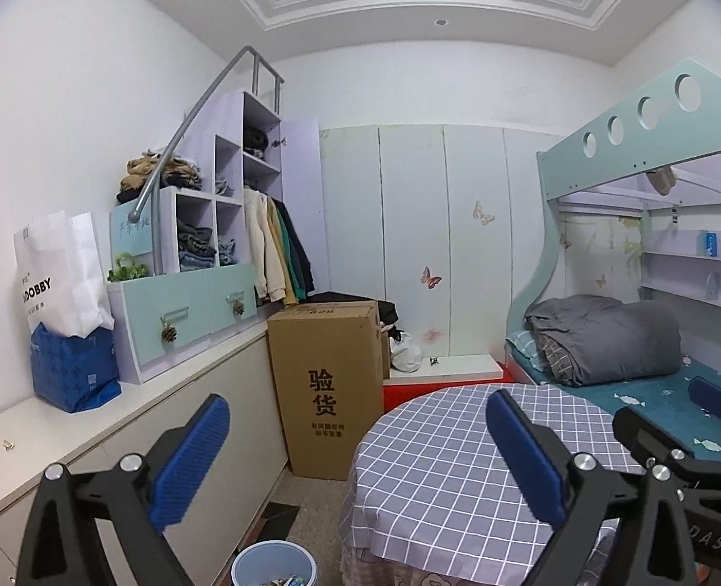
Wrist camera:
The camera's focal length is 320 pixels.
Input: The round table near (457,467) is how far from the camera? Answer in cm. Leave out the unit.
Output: 47
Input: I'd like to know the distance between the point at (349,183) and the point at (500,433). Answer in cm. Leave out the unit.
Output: 191
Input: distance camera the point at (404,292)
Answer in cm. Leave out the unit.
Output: 190
